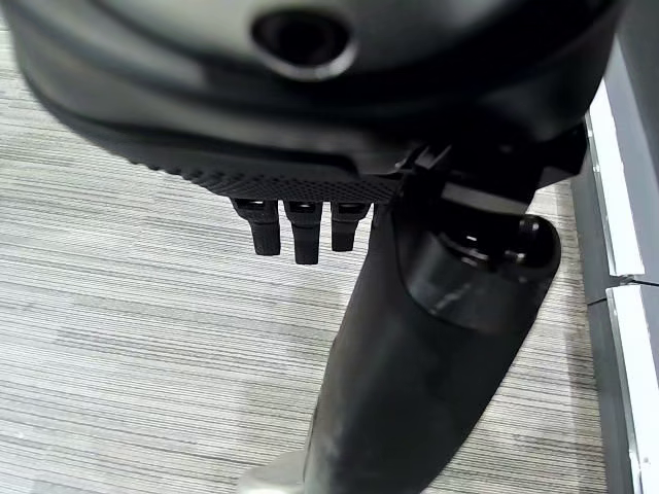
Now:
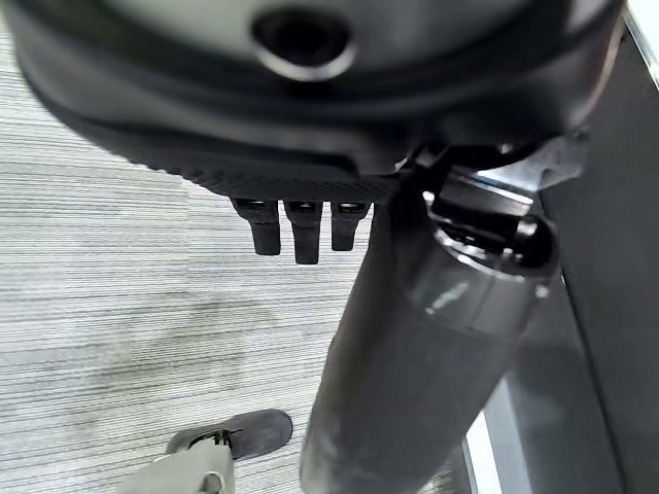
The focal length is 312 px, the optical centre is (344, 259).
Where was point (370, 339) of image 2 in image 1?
on the gripper
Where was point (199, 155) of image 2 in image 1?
on the gripper
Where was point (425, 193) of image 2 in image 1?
moved
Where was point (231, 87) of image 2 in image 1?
on the gripper
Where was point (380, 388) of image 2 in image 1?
on the gripper
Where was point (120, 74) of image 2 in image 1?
on the gripper
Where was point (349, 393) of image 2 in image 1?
on the gripper
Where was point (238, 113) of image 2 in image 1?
on the gripper
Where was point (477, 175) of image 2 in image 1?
moved
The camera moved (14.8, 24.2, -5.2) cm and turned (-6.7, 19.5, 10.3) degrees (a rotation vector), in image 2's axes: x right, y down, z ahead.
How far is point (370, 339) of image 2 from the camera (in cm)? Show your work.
In image 1: it moves with the camera, so can't triangulate
Depth: about 7.9 cm
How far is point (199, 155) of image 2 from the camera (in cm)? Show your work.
In image 1: it moves with the camera, so can't triangulate
Depth: about 6.2 cm
